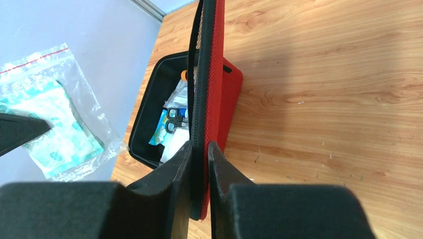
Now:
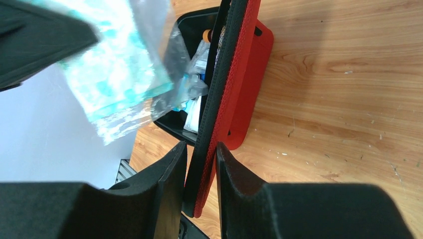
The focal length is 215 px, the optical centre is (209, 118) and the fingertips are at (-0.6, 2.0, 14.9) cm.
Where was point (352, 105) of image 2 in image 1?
[306, 130]
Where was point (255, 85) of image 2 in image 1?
[225, 116]
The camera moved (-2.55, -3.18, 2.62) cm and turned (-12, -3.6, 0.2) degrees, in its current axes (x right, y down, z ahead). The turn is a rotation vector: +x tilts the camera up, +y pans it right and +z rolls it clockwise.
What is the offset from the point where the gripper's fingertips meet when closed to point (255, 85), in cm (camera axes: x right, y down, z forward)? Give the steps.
In image 1: (225, 116)
Lens distortion: small
With the camera's turn undone = (225, 116) rotated by (12, 3.6, -0.2) degrees = (239, 70)
Shift in x = 239 − 255 = -16 px
Pixels from centre = 239 − 209 = 30 px
Depth = (focal length × move right − pixels from centre × move ahead) / shift = (215 × (-2.55) − 30 × 2.62) / (-16) = (-548.25 − 78.6) / (-16) = -626.85 / (-16) = 39.2 cm
Right of the camera = (x − centre x) × depth / focal length = (255 − 209) × 39.2 / 215 = 8.4 cm
Down from the camera = (y − centre y) × depth / focal length = (85 − 118) × 39.2 / 215 = -6.0 cm
Offset = (right, down, depth) − fingertips = (8.4, -6.0, 39.2) − (-0.6, 2.0, 14.9) = (9.0, -8.0, 24.3) cm
Between the fingers? no
